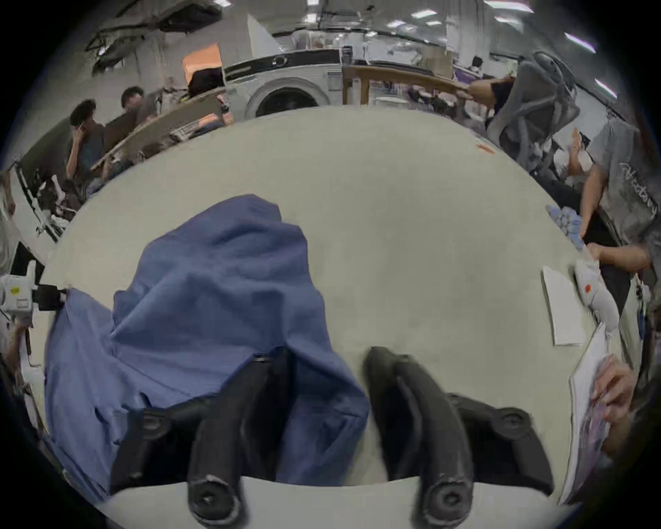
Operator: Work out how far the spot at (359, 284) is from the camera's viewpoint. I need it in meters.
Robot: roughly 0.134 m
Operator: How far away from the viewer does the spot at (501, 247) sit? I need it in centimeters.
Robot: roughly 14.9 cm
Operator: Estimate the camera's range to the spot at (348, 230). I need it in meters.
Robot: roughly 0.166 m
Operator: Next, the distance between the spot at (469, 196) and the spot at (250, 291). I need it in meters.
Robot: roughly 0.262 m
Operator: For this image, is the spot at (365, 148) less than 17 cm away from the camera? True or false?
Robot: false
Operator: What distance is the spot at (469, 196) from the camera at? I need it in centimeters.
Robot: roughly 19.8 cm
